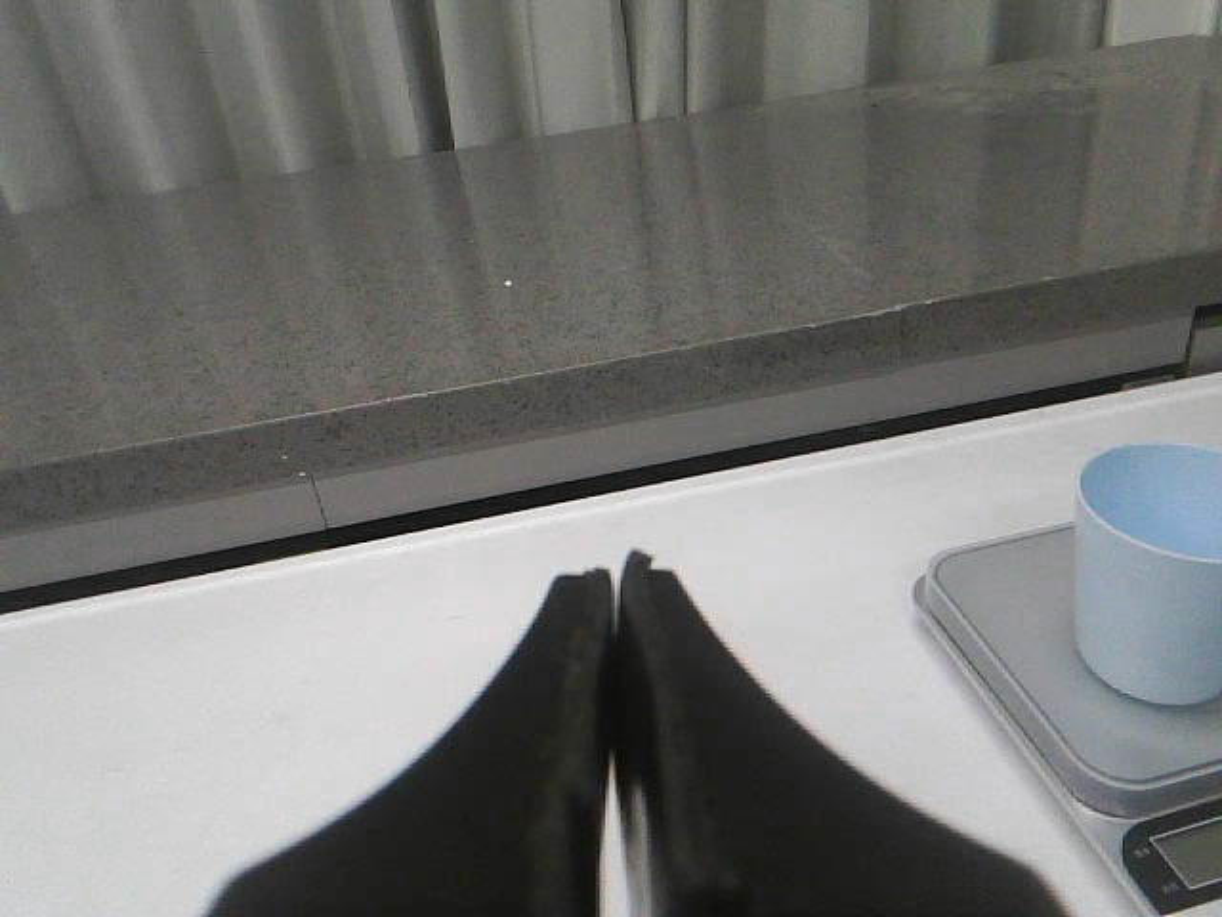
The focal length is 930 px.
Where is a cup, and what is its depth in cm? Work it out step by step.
Position in the image: (1152, 597)
Opposite edges: (1148, 444), (1148, 700)
Size in pixels = 700 − 444 = 256 px
Physical size ≈ 9.9 cm
Depth = focal length × physical size ÷ size in pixels = 930 × 9.9 ÷ 256 = 36.0 cm
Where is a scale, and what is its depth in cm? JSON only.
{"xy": [1131, 765], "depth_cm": 35.1}
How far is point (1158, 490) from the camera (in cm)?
37.8
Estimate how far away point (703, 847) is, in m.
0.063
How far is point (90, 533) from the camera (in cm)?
54.9
